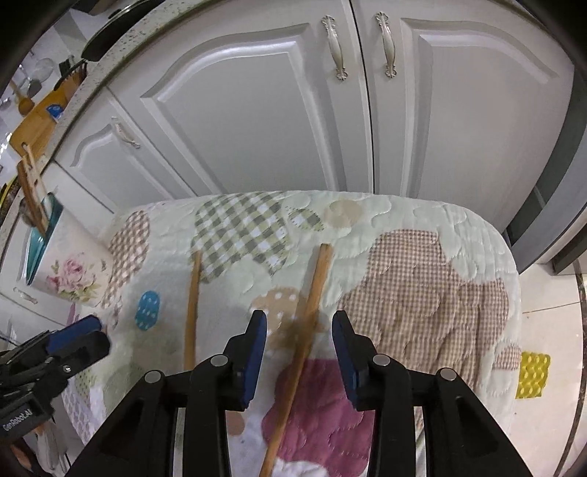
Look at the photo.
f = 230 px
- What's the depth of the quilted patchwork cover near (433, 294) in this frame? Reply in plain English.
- Depth: 123 mm.
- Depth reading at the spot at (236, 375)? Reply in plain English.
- Maybe 71 mm.
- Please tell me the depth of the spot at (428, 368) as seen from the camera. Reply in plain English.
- Estimated at 105 mm.
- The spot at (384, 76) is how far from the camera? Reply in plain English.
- Roughly 226 mm from the viewpoint.
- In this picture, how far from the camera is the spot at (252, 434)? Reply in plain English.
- Maybe 114 mm.
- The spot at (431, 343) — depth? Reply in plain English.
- Estimated at 111 mm.
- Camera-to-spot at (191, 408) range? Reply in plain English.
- I'd estimate 53 mm.
